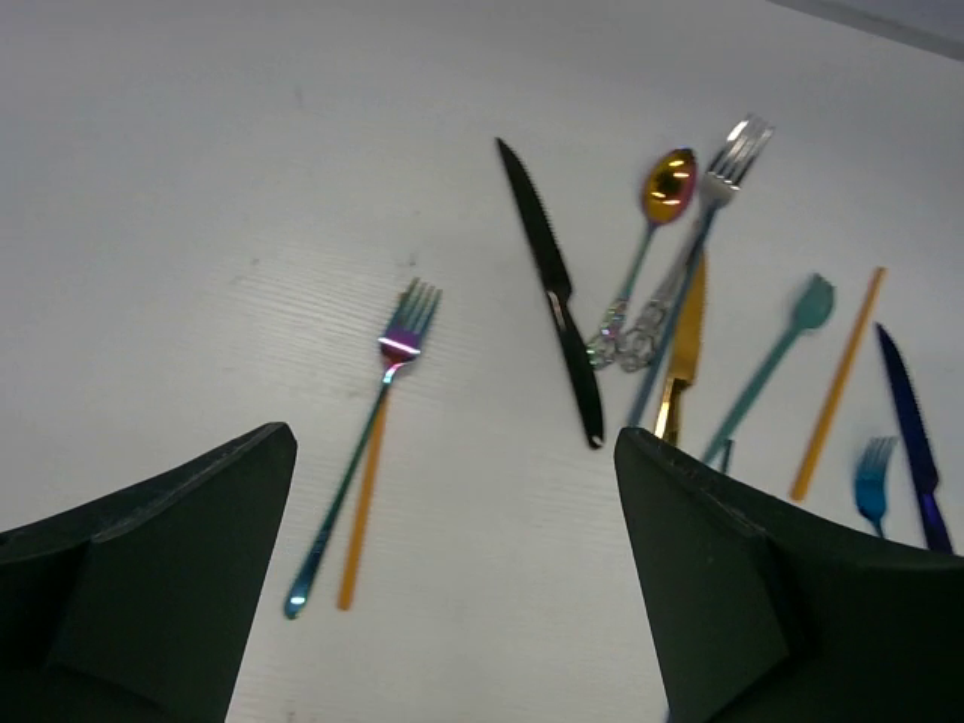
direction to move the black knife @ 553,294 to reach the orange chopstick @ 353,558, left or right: left
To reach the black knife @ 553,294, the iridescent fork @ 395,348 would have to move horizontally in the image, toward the right.
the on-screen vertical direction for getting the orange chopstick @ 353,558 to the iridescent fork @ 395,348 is up
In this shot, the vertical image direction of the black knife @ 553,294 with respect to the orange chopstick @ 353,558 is up.
